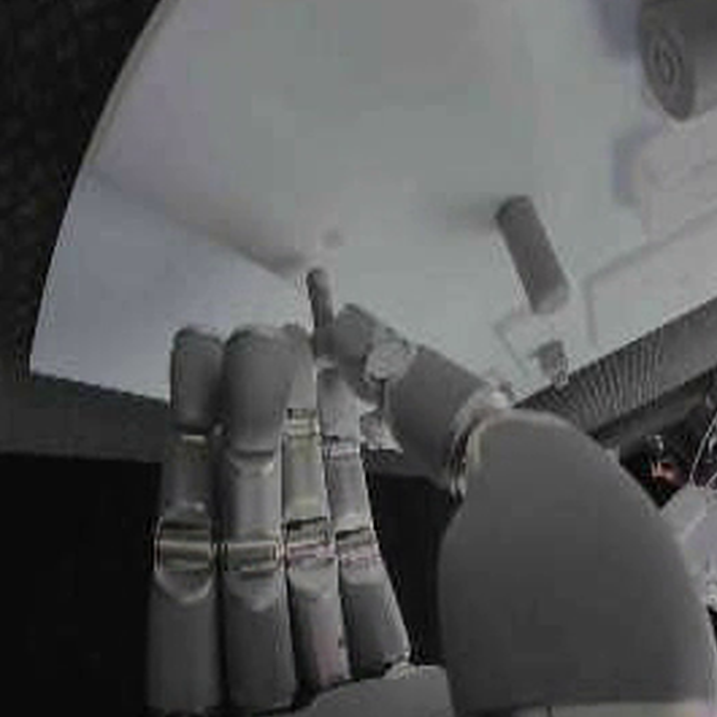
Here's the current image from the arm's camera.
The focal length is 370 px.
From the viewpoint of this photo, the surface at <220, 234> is 0.126 m away.
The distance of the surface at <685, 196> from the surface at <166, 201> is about 0.251 m.
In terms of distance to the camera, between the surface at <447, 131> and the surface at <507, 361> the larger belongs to the surface at <507, 361>.
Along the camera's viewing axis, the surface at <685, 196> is 0.153 m out.
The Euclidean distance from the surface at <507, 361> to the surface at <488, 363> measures 0.018 m.
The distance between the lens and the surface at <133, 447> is 0.244 m.
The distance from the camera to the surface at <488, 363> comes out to 0.275 m.
